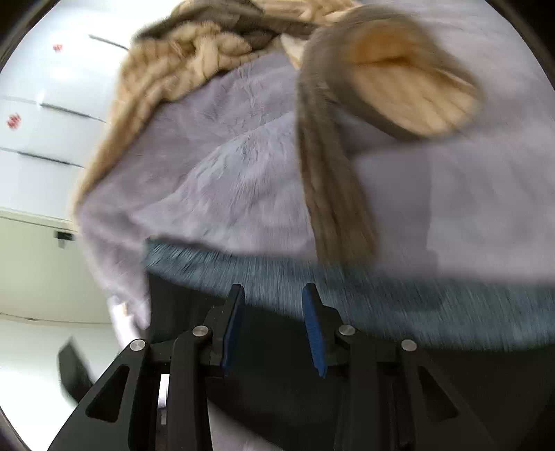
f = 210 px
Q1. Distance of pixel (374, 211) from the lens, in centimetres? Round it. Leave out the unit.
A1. 13

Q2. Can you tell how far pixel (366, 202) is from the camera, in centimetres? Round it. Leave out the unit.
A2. 13

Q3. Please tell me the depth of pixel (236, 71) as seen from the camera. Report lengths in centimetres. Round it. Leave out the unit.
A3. 21

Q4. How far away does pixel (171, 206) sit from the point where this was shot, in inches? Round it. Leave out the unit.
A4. 8

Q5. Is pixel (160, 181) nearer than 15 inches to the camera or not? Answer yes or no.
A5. Yes.

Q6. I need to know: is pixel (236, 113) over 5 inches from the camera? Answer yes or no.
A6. Yes.

